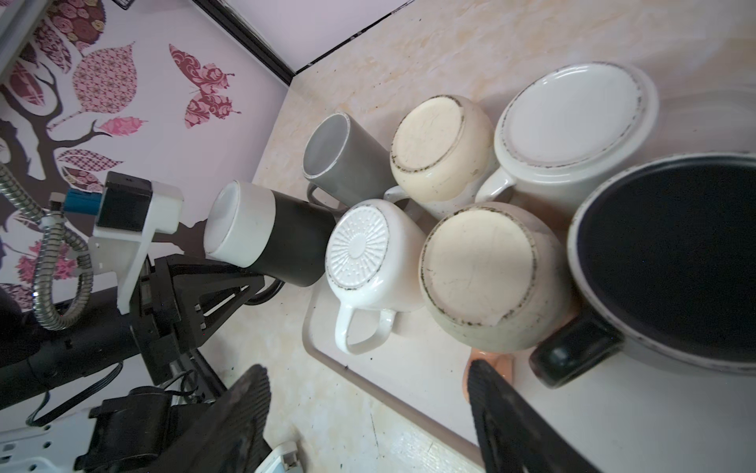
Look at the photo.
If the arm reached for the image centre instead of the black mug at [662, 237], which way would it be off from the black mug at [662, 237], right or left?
left
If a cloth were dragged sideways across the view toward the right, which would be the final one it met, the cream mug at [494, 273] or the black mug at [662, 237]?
the black mug
